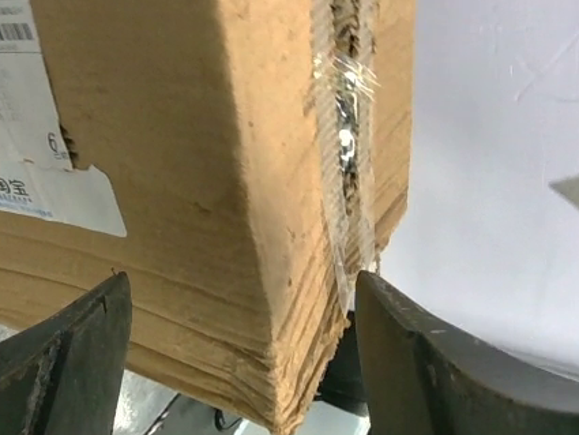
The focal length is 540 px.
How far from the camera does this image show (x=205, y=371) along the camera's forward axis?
0.566 ft

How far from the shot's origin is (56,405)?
0.284ft

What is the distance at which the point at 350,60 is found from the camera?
0.172m

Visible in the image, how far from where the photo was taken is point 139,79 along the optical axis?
11.9 cm

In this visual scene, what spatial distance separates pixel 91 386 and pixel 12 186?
0.083 metres

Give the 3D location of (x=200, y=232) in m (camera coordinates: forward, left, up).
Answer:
(0.138, 0.023, -0.004)

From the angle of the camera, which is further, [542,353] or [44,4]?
[542,353]

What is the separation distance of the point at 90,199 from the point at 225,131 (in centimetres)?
5.4

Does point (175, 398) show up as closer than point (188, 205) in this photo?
No

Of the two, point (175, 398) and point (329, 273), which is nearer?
point (329, 273)

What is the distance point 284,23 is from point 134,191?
58 millimetres

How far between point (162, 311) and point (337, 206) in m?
0.067

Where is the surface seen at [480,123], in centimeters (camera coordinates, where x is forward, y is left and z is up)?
(65.7, -22.7, 11.3)

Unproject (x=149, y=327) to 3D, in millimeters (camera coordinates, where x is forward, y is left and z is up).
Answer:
(172, 46, -36)

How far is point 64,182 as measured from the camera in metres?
0.149

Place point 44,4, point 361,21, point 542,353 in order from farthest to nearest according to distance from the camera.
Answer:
point 542,353
point 361,21
point 44,4

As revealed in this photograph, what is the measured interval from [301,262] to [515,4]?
1.743 feet

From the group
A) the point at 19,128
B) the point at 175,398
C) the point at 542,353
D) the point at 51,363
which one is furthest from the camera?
the point at 542,353

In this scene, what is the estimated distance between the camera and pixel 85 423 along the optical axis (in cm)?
10.2

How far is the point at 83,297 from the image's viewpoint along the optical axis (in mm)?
120

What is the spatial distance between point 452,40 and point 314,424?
21.33 inches

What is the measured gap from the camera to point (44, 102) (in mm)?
135

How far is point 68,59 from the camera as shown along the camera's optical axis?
124 mm
